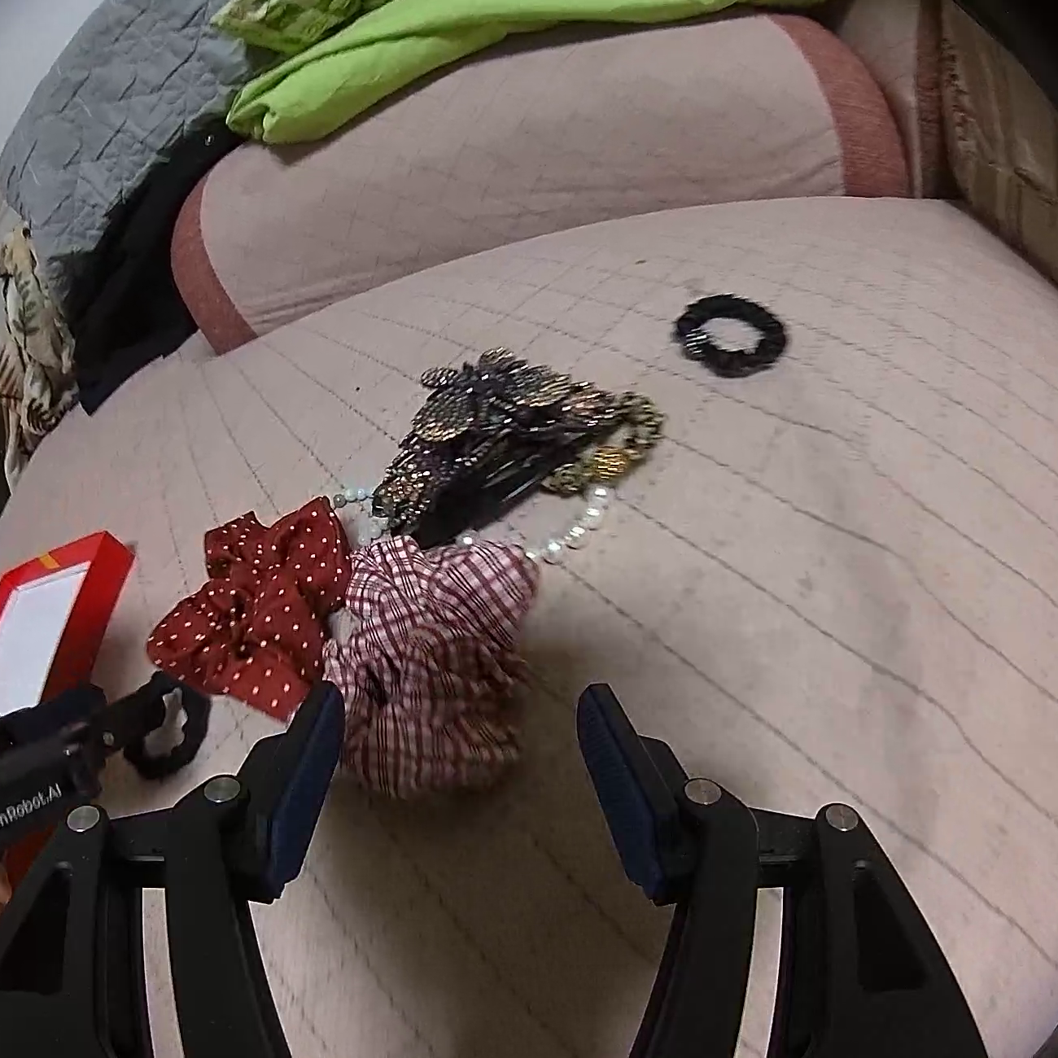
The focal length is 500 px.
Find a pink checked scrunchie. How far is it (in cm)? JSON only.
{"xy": [429, 666], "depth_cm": 13.5}
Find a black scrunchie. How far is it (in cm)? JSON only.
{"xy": [723, 306], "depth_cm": 19.6}
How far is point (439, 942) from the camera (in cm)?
11.4
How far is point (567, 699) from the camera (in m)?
0.144
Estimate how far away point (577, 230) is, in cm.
32.5
